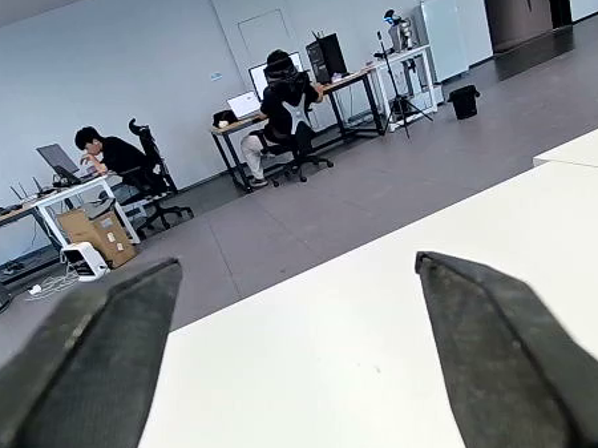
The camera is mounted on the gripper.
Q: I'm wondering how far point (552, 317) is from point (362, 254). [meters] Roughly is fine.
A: I get 0.36 meters.
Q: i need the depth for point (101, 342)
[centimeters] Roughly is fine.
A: It's about 7 centimeters away.
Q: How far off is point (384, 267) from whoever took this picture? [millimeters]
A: I'd say 385 millimeters.
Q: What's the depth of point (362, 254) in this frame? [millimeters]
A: Its depth is about 424 millimeters.
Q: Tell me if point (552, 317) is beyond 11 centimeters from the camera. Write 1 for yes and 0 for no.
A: 0
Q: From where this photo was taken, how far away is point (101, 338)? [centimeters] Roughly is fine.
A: The camera is 7 centimeters from point (101, 338).
